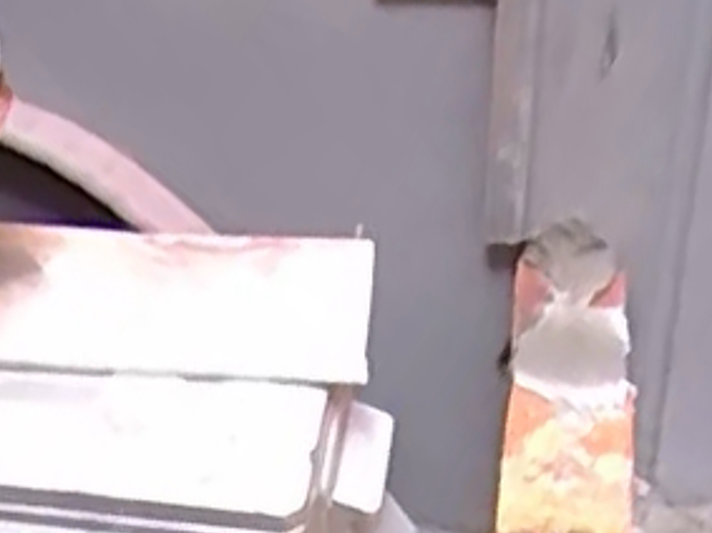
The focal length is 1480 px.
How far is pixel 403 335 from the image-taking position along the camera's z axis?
149.9 cm

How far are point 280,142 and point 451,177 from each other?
297 mm

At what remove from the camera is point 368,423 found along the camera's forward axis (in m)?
1.12

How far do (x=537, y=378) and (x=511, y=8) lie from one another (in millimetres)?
329

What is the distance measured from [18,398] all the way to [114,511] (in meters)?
0.12

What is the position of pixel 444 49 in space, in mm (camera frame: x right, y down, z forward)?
(72, -179, 1227)

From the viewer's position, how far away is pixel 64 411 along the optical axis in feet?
3.42

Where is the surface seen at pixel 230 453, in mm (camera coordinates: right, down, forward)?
(-85, 127, 999)

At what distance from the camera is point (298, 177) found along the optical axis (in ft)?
5.14

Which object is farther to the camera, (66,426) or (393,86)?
(393,86)

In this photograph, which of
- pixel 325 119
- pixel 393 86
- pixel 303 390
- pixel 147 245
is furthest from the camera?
pixel 325 119

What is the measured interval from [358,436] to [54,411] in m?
0.23

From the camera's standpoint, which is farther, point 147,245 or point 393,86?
point 393,86

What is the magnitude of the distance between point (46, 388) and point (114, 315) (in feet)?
0.25

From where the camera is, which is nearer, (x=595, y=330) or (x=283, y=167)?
(x=595, y=330)

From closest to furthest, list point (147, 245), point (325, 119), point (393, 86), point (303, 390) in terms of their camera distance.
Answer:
1. point (303, 390)
2. point (147, 245)
3. point (393, 86)
4. point (325, 119)

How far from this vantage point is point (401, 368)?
1.52m

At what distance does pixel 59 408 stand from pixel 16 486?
66 millimetres

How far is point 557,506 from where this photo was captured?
44.16 inches

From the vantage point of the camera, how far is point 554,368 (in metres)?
1.25

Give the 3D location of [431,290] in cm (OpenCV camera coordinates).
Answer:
(7.3, 2.3, 143.6)

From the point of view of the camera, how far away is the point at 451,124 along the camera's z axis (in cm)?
128.9

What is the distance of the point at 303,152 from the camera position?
5.080ft
